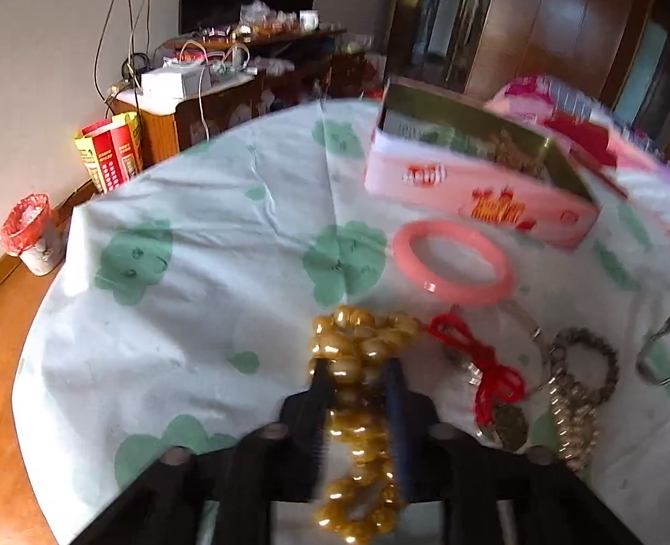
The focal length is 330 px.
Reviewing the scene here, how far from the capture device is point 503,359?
0.497 feet

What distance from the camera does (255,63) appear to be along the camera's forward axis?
1.113 metres

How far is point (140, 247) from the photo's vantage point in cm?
16.0

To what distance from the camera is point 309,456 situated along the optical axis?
70mm

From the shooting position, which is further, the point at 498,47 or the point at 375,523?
the point at 498,47

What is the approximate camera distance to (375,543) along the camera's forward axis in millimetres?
85

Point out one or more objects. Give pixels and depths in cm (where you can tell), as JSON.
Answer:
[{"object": "tin", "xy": [479, 194], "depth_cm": 21.4}, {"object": "grey bead bracelet", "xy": [586, 370]}, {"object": "gold bead strand", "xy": [351, 337]}, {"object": "pearl strand", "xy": [574, 428]}, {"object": "coin pendant", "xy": [510, 427], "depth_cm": 12.4}, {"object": "pink bangle", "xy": [452, 263]}]

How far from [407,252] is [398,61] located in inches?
143.16

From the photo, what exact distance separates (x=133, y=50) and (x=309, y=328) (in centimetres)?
144.8

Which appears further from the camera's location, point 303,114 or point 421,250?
point 303,114

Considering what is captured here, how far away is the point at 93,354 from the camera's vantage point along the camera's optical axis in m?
0.115

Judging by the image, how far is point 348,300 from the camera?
0.165m

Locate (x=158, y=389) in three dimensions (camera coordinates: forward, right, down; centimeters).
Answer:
(11.2, -7.2, 4.6)

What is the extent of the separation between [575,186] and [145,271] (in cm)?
34.5

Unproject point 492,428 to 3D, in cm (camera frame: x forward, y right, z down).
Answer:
(12.3, 7.1, 7.0)

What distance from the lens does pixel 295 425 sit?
0.263 ft

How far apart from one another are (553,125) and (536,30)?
2320mm

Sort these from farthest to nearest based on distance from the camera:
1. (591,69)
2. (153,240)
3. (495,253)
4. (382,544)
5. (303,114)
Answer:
(591,69) > (303,114) > (495,253) > (153,240) > (382,544)
